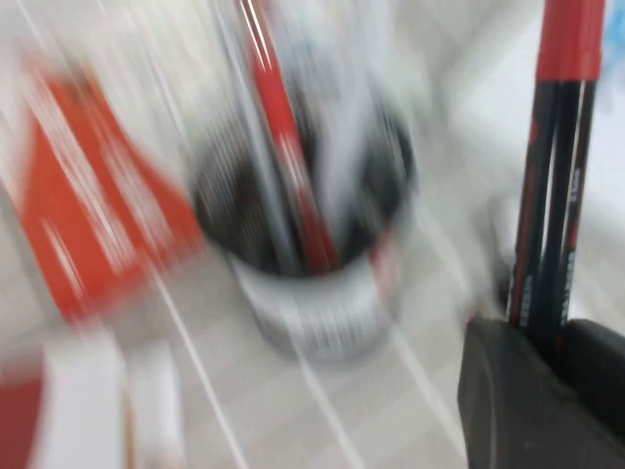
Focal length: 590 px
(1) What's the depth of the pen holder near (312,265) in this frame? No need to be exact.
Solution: Depth: 26 centimeters.
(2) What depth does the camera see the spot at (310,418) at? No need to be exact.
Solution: I'd estimate 31 centimeters.
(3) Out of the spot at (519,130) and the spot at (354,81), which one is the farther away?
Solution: The more distant is the spot at (519,130).
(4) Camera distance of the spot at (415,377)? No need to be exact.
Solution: Approximately 32 centimeters.
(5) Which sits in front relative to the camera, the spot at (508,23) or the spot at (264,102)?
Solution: The spot at (264,102) is nearer.
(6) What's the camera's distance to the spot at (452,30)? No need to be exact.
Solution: About 42 centimeters from the camera.
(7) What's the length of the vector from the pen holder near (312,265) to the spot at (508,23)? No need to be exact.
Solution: Just about 27 centimeters.
